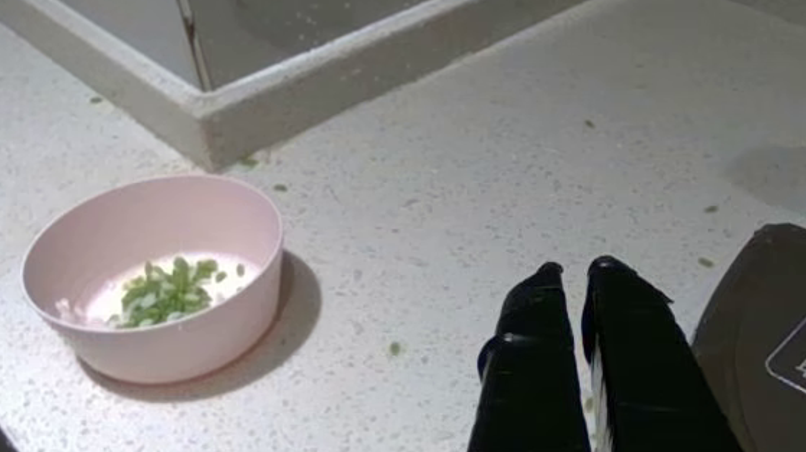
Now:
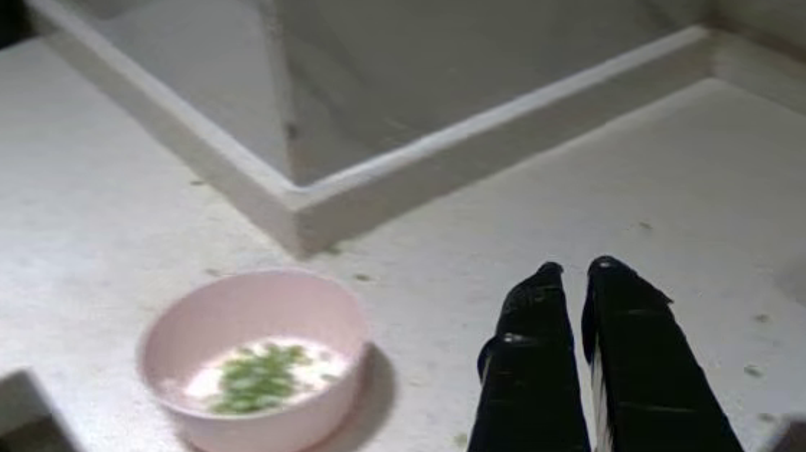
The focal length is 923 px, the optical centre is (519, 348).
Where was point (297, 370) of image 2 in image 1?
[211, 286]
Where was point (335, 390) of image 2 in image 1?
[252, 304]
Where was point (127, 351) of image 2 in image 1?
[17, 275]
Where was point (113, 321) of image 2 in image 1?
[2, 247]
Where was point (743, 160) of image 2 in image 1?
[687, 53]
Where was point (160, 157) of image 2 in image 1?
[54, 76]
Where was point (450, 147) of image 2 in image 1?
[371, 47]
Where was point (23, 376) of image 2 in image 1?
out of view
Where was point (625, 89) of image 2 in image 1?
out of view
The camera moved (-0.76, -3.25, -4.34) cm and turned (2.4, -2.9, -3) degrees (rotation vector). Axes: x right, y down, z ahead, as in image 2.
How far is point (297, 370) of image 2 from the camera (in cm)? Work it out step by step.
Same point in image 1: (211, 286)
Lens distortion: small
Corrected for the turn = (211, 286) rotated by (-2.4, 2.9, 3) degrees = (265, 311)
Disparity in y = 311 - 370 = -59 px
Pixels from centre = 311 - 348 = -37 px
Depth = (focal length * move down - pixels from centre * move ahead) / disparity = (923 * (-3.25) - (-37) * (-4.34)) / (-59) = (-2999.75 - 160.58) / (-59) = -3160.33 / (-59) = 53.6 cm
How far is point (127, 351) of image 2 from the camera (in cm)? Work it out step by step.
Same point in image 1: (17, 275)
Lens distortion: small
Corrected for the turn = (17, 275) rotated by (-2.4, 2.9, 3) degrees = (81, 291)
Disparity in y = 291 - 351 = -60 px
Pixels from centre = 291 - 348 = -57 px
Depth = (focal length * move down - pixels from centre * move ahead) / disparity = (923 * (-3.25) - (-57) * (-4.34)) / (-60) = (-2999.75 - 247.38) / (-60) = -3247.13 / (-60) = 54.1 cm
